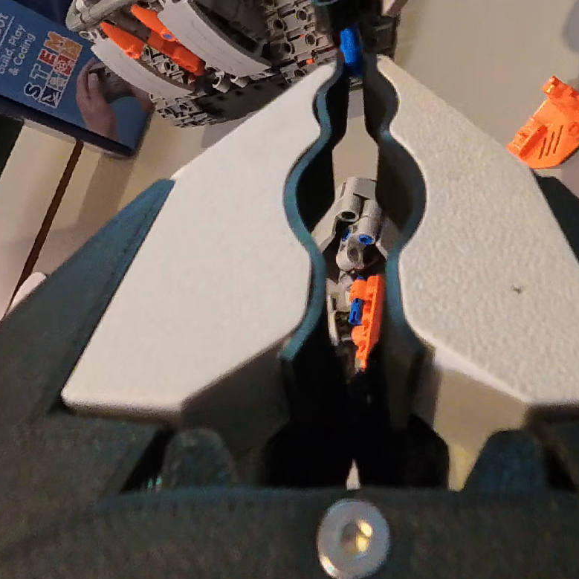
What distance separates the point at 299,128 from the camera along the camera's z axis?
10.3cm

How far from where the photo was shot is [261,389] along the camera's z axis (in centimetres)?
7.4

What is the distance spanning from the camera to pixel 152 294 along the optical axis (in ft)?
0.265

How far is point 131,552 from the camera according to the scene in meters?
0.058

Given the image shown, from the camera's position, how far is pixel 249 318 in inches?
3.04

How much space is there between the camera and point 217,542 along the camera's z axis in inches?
2.26
